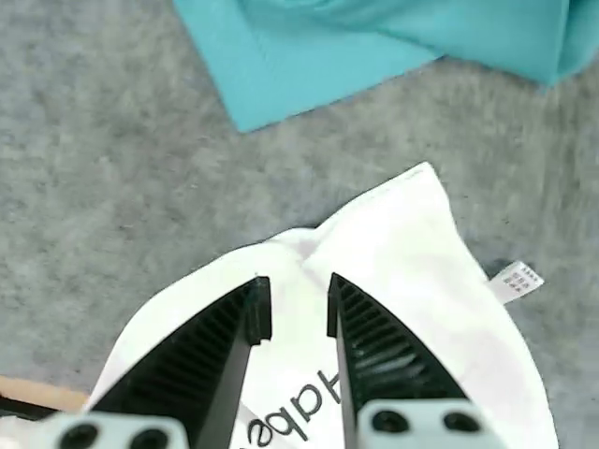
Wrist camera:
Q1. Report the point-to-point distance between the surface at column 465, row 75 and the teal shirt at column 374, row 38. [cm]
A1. Just about 2.9 centimeters.

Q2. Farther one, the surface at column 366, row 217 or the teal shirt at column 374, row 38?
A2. Probably the surface at column 366, row 217.

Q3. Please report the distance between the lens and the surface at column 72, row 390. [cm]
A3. It's 21.7 centimeters away.

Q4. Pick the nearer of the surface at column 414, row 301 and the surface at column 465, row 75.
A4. I'd say the surface at column 465, row 75.

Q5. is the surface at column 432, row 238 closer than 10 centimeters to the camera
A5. No

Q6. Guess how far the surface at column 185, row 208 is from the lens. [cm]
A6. Maybe 15.4 centimeters.

